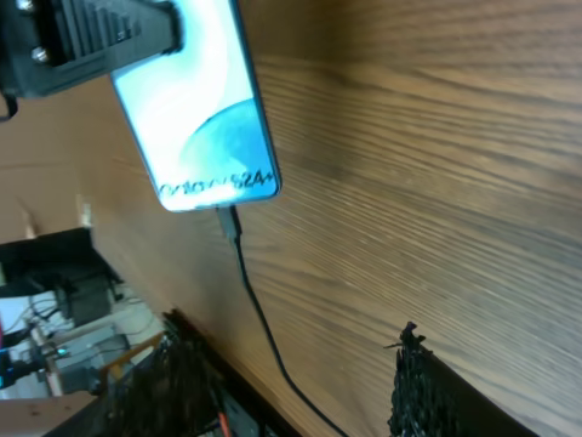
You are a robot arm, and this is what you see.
When you look at this photo, can you tell me which of the two, the spot at pixel 536,121 or the spot at pixel 346,404, is positioned farther away from the camera that took it?

spot at pixel 346,404

Given the spot at pixel 103,149 and the spot at pixel 312,124, return the one farther from the camera.

spot at pixel 103,149

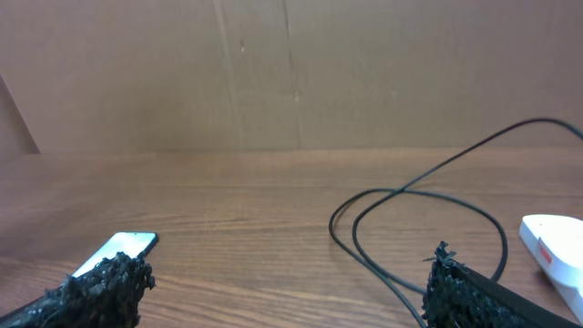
When you look at this photo, can you tell me which of the two, the spot at pixel 357,179 or the spot at pixel 156,35, is positioned farther away from the camera that took it?

spot at pixel 156,35

Given the spot at pixel 415,307 and the spot at pixel 238,116, return the one farther from the camera.

spot at pixel 238,116

